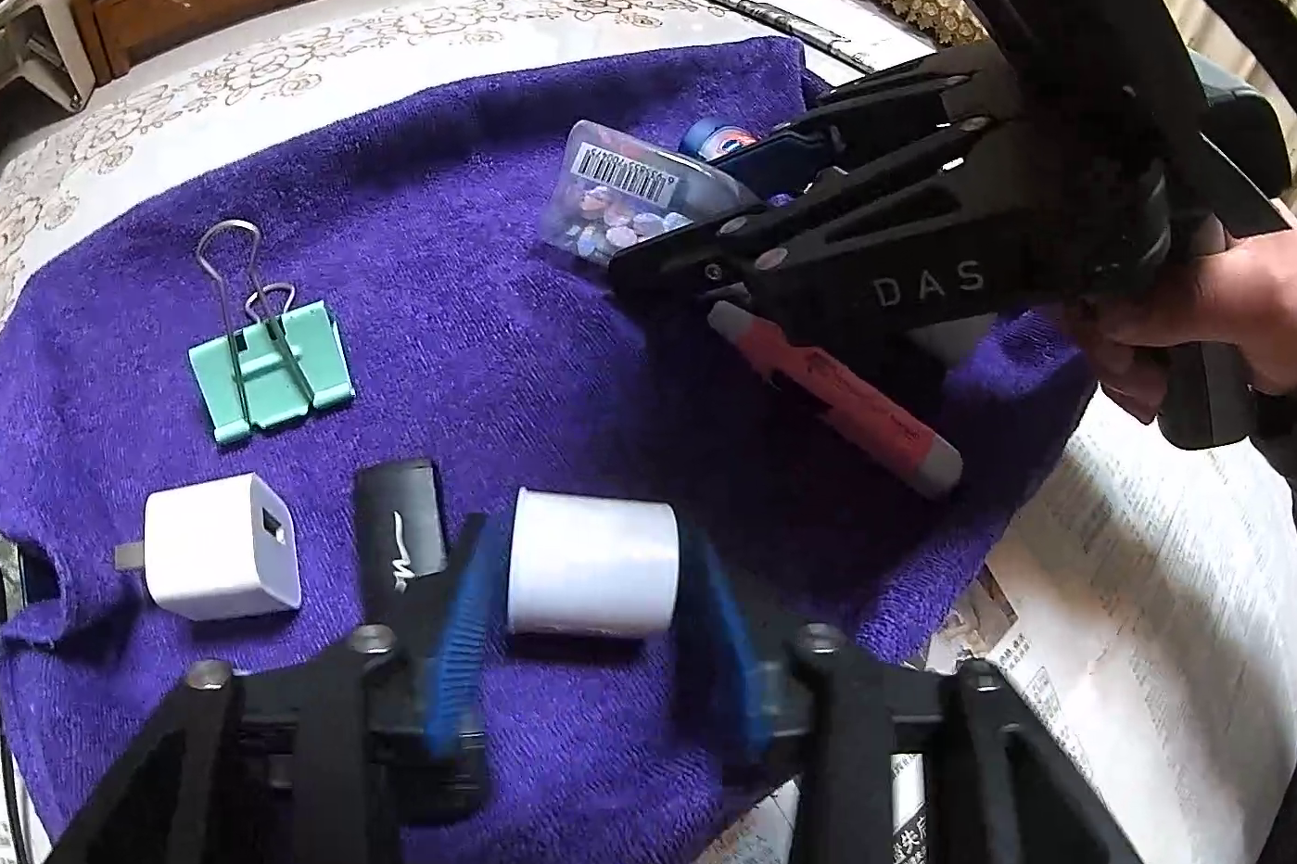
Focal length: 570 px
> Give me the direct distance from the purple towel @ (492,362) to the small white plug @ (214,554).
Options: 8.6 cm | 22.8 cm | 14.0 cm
8.6 cm
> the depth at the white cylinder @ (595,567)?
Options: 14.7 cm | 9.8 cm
9.8 cm
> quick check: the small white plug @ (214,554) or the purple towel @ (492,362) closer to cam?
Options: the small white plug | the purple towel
the small white plug
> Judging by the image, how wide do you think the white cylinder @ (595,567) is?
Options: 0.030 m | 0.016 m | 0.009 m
0.030 m
